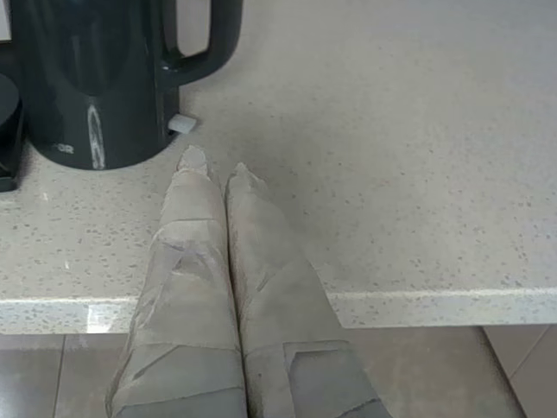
range to the tall dark kettle near (103,26) ... 15in
camera depth of pixel (540,111) ... 23in
distance between pixel (167,47) and the tall dark kettle near (103,26) ... 2in
pixel (50,392) depth beyond pixel (95,307) ... 31in
pixel (275,60) camera depth ... 24in
range pixel (275,60) to pixel (378,202) ... 9in
